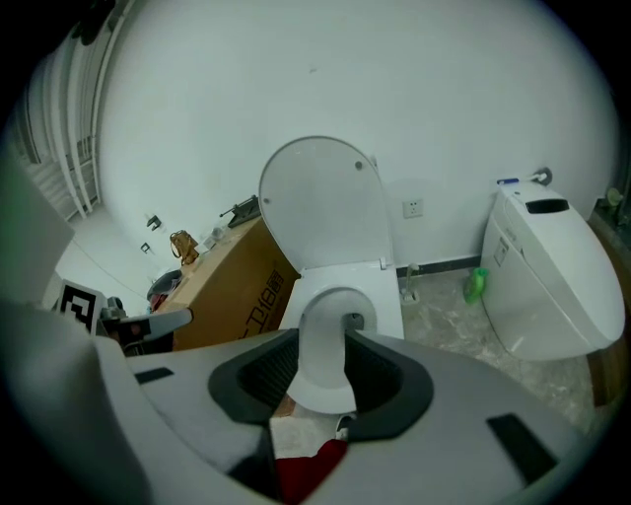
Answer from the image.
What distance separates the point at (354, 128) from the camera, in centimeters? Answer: approximately 40.3cm
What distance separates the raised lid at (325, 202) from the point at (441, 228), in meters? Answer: approximately 0.577m
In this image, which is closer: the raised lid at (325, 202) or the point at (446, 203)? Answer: the raised lid at (325, 202)
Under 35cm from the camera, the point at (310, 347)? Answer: no
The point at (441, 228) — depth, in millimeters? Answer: approximately 564mm
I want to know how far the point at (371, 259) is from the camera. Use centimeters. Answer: approximately 45.5cm
